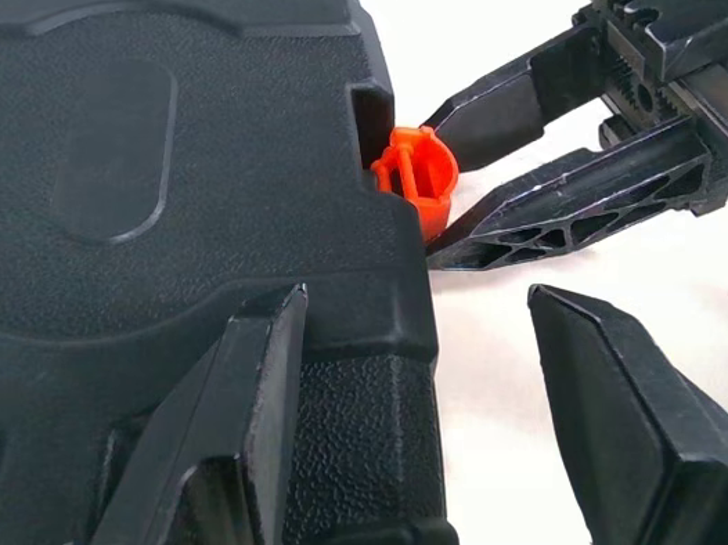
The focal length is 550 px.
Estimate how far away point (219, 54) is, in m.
0.14
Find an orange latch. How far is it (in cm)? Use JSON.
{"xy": [417, 169], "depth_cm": 14.7}
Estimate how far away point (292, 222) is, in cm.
12.0
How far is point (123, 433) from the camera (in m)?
0.09
